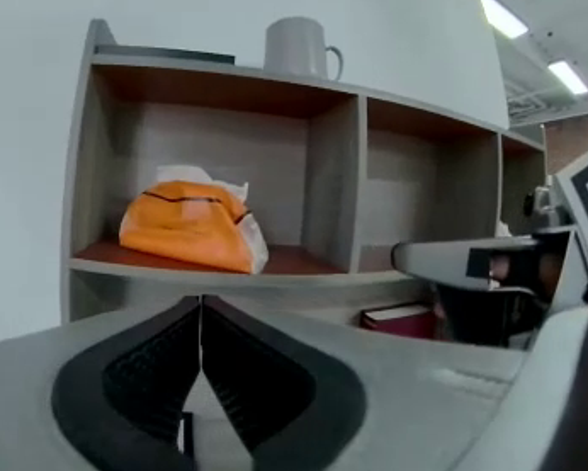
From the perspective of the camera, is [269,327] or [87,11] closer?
[269,327]

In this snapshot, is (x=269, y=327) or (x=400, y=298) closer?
(x=269, y=327)

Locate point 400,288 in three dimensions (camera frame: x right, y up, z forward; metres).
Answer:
(0.210, -0.106, 0.534)

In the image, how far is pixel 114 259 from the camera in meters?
0.222

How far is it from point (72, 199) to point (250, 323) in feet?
0.711

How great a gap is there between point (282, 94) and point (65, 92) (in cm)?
32.3

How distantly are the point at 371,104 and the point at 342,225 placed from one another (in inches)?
6.12

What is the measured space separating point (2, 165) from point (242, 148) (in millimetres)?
388

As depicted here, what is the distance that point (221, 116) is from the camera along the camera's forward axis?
0.342m

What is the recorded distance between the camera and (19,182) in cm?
23.3

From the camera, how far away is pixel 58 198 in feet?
0.864

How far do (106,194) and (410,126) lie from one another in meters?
0.483

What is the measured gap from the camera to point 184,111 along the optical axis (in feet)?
1.043

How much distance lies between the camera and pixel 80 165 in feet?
0.612

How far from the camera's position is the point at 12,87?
190 millimetres

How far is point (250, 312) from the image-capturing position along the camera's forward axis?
0.103 metres

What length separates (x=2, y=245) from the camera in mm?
239

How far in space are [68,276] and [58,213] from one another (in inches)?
6.10

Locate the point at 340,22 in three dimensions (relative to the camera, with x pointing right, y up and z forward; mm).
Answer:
(112, 368, 379)

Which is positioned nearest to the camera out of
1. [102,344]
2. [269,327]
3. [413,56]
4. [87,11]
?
[102,344]

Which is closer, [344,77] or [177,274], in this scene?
[177,274]

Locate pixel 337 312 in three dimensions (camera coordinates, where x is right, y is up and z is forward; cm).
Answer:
(7.9, -13.6, 48.3)

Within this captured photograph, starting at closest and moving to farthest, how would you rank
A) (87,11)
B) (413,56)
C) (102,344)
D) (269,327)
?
1. (102,344)
2. (269,327)
3. (87,11)
4. (413,56)
